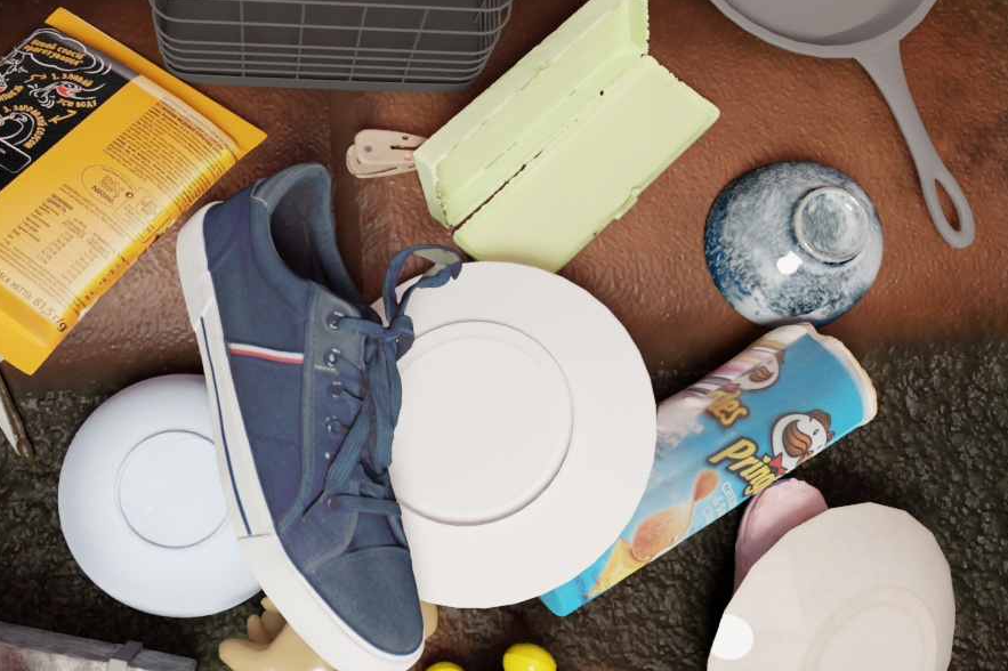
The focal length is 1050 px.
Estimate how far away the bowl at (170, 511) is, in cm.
60.5
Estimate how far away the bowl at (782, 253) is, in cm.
66.6
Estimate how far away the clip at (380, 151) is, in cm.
65.8
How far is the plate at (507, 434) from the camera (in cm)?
61.0
